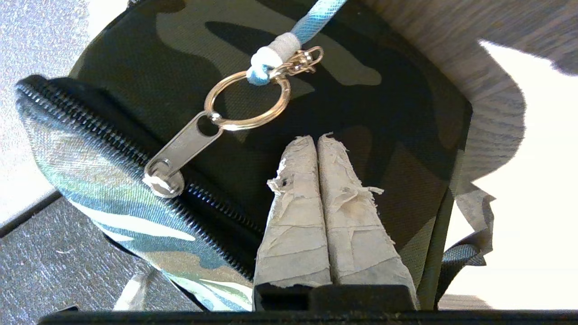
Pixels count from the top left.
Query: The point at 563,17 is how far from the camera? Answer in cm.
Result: 15.1 cm
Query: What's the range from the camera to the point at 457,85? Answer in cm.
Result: 19.9 cm
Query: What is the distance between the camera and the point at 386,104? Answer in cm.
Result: 16.9 cm
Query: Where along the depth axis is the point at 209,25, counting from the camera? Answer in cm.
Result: 13.6 cm
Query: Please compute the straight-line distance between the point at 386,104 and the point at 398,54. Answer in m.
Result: 0.041 m
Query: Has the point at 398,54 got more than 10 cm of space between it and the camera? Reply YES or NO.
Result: YES
